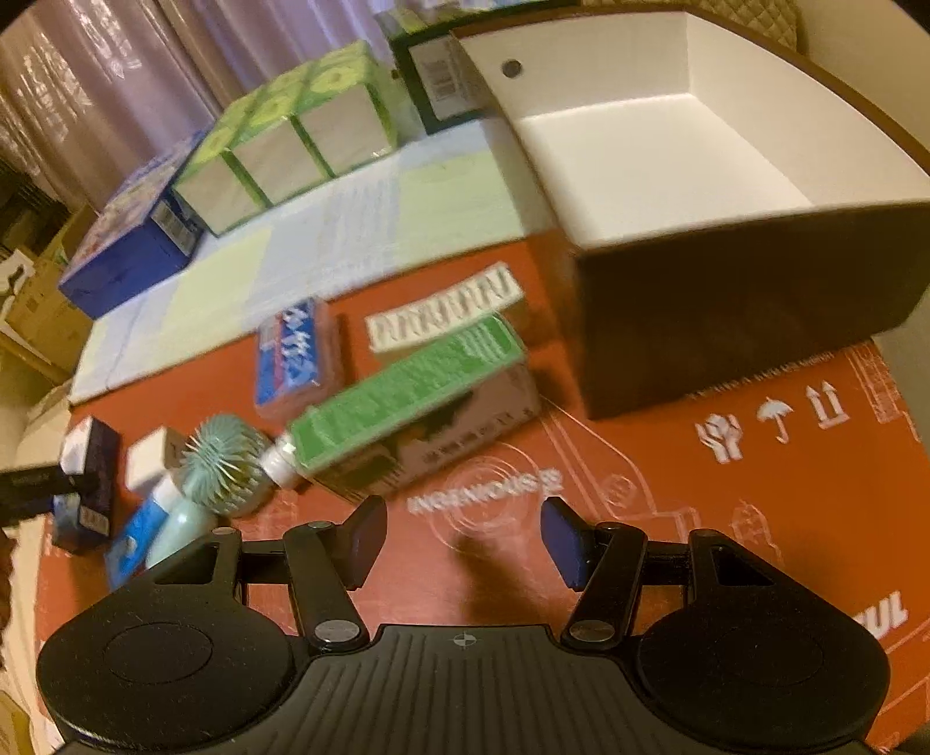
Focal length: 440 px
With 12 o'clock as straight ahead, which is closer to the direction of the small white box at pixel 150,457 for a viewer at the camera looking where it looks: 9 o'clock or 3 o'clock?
9 o'clock

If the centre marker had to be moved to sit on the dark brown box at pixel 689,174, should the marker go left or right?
right

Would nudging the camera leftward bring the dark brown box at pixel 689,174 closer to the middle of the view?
no

